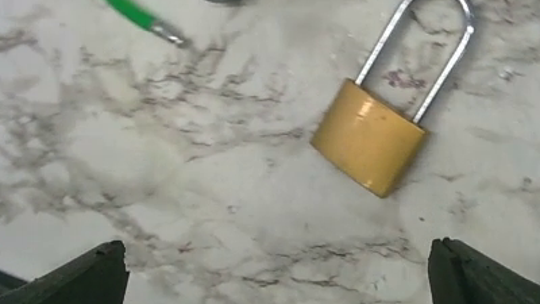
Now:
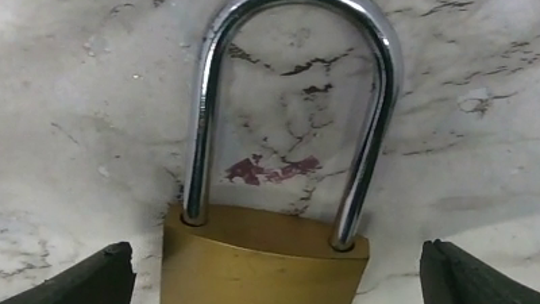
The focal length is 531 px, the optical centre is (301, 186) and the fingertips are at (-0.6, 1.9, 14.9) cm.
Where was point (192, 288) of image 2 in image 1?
[337, 116]
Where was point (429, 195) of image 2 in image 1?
[471, 122]
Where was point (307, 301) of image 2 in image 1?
[385, 146]
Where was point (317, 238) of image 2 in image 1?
[407, 118]
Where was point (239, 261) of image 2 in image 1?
[366, 105]
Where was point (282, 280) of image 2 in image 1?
[381, 125]
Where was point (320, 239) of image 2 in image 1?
[408, 118]
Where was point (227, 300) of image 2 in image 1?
[350, 129]
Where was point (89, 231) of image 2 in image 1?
[309, 87]
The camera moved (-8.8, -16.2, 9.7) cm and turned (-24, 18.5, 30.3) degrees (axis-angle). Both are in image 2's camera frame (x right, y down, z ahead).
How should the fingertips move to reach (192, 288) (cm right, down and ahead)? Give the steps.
In image 1: (337, 116)
Lens distortion: small
With the camera's turn undone = (337, 116) rotated by (24, -18.5, -30.3) degrees = (42, -99)
Shift in y = -99 − 288 = -387 px
Pixels from centre = -99 − 186 = -285 px
Depth = (focal length × move down − pixels from centre × move ahead) / shift = (531 × (-16.2) − (-285) × 9.7) / (-387) = (-8602.2 − (-2764.5)) / (-387) = -5837.7 / (-387) = 15.1 cm
Right of the camera = (x − centre x) × depth / focal length = (192 − 301) × 15.1 / 531 = -3.1 cm
Down from the camera = (y − centre y) × depth / focal length = (288 − 186) × 15.1 / 531 = 2.9 cm
Offset = (right, down, depth) − fingertips = (-3.1, 2.9, 15.1) − (-0.6, 1.9, 14.9) = (-2.5, 1.0, 0.2) cm
Would closing now pinch that exact spot? maybe
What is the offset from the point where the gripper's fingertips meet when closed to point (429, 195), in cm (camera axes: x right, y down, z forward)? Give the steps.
In image 1: (471, 122)
Lens distortion: small
With the camera's turn undone = (471, 122) rotated by (24, -18.5, -30.3) degrees = (186, -161)
Shift in y = -161 − 195 = -356 px
Pixels from centre = -161 − 186 = -347 px
Depth = (focal length × move down − pixels from centre × move ahead) / shift = (531 × (-16.2) − (-347) × 9.7) / (-356) = (-8602.2 − (-3365.9)) / (-356) = -5236.3 / (-356) = 14.7 cm
Right of the camera = (x − centre x) × depth / focal length = (429 − 301) × 14.7 / 531 = 3.5 cm
Down from the camera = (y − centre y) × depth / focal length = (195 − 186) × 14.7 / 531 = 0.2 cm
Offset = (right, down, depth) − fingertips = (3.5, 0.2, 14.7) − (-0.6, 1.9, 14.9) = (4.1, -1.7, -0.2) cm
Would closing now pinch that exact spot? maybe
